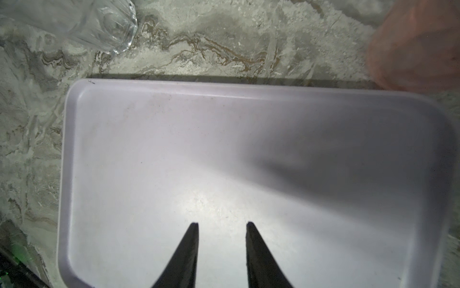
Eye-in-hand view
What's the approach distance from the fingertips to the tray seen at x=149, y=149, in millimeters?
About 99 mm, forward only.

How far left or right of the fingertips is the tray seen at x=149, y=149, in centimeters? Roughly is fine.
That's 9 cm to the left.

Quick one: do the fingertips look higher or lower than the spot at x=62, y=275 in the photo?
In the photo, the fingertips appear higher than the spot at x=62, y=275.

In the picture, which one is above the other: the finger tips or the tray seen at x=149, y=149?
In the picture, the tray seen at x=149, y=149 is above the finger tips.

